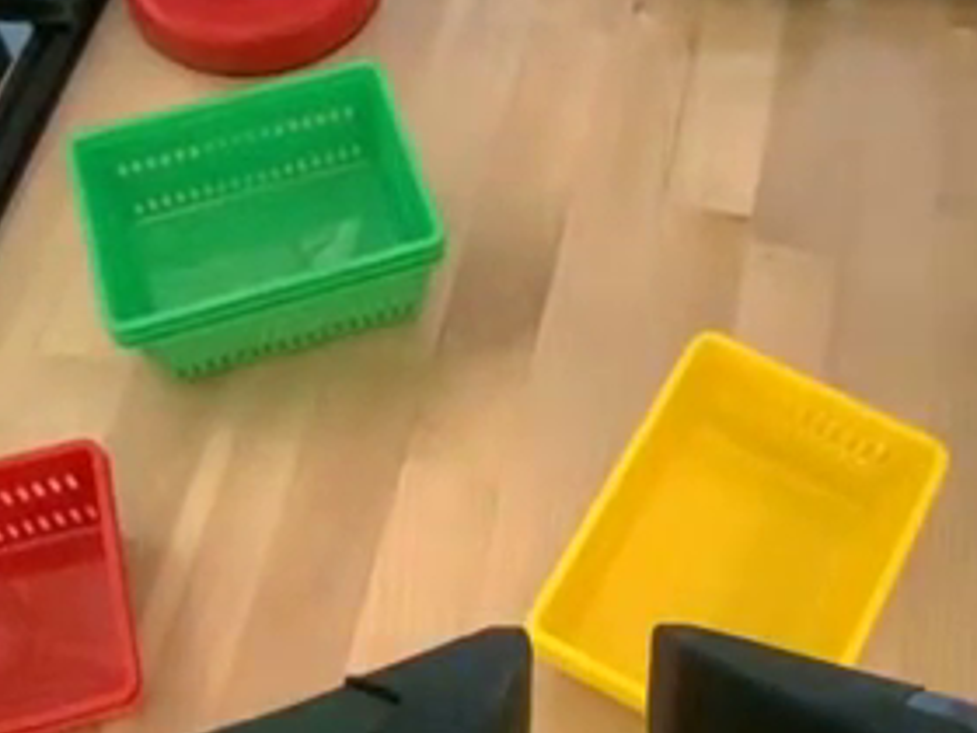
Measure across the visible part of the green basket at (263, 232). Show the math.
Physical size: about 12.5 cm
Opposite edges: (224, 98), (294, 347)
Apparent size = sqrt((294 - 224)^2 + (347 - 98)^2) = 259 px
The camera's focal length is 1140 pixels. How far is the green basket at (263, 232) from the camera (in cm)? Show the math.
Depth = focal length * physical size / apparent size = 1140 * 12.5 / 259 = 55.0 cm
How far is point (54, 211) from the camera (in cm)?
60.2
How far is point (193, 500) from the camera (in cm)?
53.1
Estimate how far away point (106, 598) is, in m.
0.505
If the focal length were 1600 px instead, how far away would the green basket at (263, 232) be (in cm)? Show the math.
Depth = focal length * physical size / apparent size = 1600 * 12.5 / 259 = 77.2 cm
